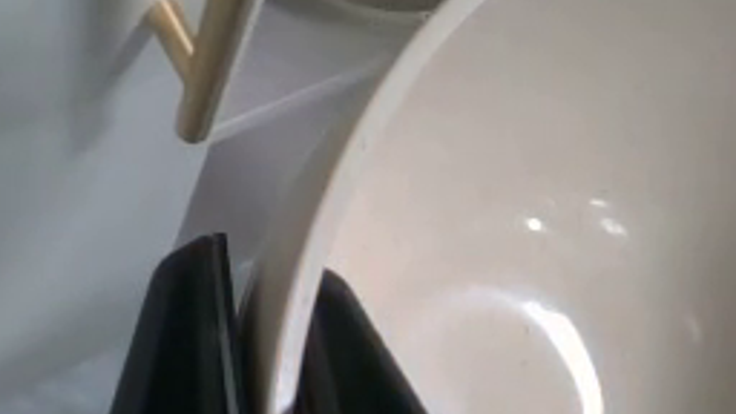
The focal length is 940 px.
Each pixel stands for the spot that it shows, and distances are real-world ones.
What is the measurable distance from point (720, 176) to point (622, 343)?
0.110 ft

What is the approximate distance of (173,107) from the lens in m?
0.343

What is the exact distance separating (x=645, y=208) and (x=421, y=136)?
5.0cm

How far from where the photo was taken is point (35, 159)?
311 millimetres

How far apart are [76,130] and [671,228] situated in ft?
0.658

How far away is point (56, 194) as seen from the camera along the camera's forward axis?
1.150 ft

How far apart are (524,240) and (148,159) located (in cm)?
23.7

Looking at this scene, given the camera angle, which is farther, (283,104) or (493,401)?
(283,104)

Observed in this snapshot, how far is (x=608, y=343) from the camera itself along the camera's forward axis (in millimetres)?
183

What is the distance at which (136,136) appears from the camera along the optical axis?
347mm

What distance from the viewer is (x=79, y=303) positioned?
1.762 ft

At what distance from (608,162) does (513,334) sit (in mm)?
33

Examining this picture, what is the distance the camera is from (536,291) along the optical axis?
177mm

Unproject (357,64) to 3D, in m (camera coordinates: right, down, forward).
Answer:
(-0.008, -0.071, 0.488)

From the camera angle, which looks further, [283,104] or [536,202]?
[283,104]

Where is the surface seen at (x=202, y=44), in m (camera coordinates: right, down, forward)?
(-0.043, -0.042, 0.244)

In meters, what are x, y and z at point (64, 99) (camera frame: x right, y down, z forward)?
(-0.093, -0.034, 0.280)

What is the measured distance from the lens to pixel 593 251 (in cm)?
17.9

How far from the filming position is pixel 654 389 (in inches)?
7.25

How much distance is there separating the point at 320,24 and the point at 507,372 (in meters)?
0.339

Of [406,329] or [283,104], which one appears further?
[283,104]
